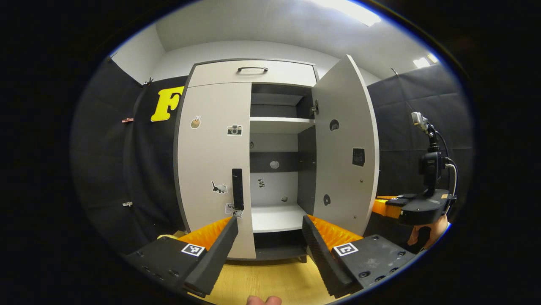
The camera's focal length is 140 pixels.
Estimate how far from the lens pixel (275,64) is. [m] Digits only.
0.451
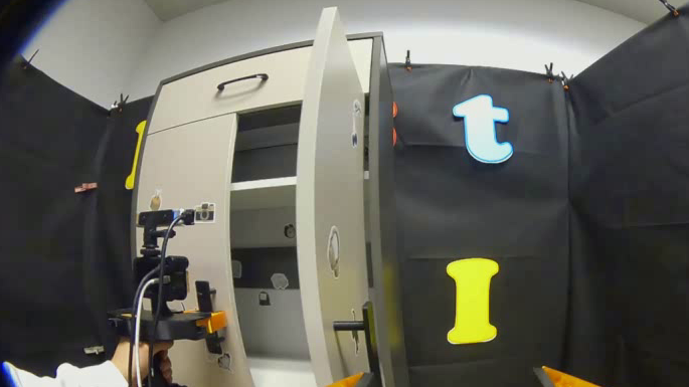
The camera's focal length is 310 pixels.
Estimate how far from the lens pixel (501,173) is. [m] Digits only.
0.748
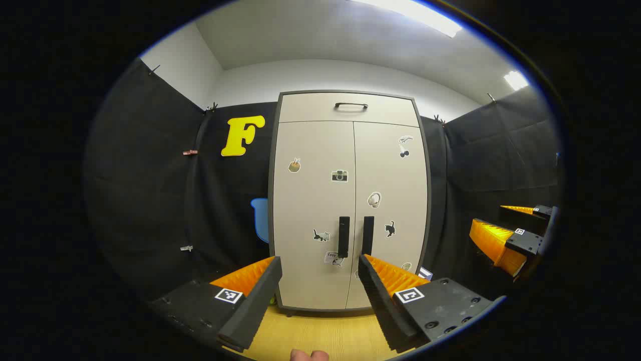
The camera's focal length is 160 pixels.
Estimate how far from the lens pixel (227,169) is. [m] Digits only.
0.860
